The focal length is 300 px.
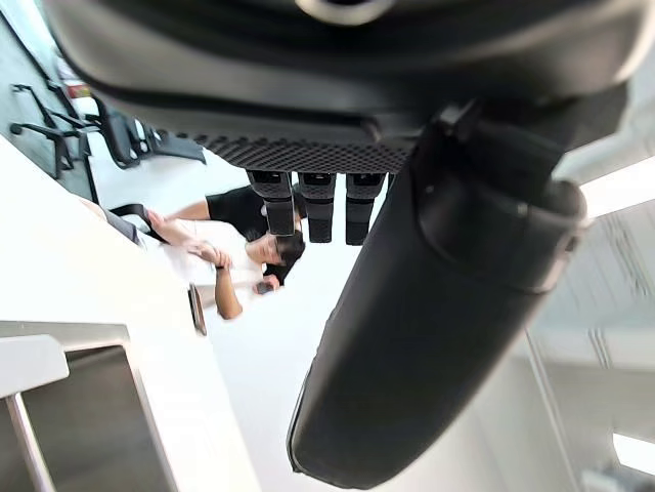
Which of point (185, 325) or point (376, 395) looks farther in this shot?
point (185, 325)

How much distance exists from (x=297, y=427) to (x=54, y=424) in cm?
23.1

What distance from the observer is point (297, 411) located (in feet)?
0.310

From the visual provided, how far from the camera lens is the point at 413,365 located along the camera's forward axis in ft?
0.201

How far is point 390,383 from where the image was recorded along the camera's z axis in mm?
65

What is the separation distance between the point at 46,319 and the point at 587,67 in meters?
0.301

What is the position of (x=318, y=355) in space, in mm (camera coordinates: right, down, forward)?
(-6, 24, 78)

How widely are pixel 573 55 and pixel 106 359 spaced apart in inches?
14.96

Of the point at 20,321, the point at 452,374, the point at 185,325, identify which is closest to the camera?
the point at 452,374

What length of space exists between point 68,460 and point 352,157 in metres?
0.292

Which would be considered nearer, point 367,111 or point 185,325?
point 367,111

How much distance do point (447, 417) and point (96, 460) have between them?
311 mm

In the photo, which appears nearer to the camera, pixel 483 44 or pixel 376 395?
pixel 483 44

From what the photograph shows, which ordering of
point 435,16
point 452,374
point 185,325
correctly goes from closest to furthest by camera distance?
1. point 435,16
2. point 452,374
3. point 185,325

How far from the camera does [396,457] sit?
0.246 ft

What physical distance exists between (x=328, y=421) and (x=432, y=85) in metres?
0.073

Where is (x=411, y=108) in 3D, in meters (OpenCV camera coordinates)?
(0.010, -0.022, 0.045)

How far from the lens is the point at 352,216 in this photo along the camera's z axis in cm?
15.6

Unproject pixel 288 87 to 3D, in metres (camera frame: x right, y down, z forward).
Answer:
(-0.007, -0.024, 0.042)

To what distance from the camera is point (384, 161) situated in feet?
0.245

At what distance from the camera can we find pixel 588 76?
40 millimetres

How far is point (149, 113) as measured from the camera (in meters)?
0.048

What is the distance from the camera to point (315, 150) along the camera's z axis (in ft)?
0.233
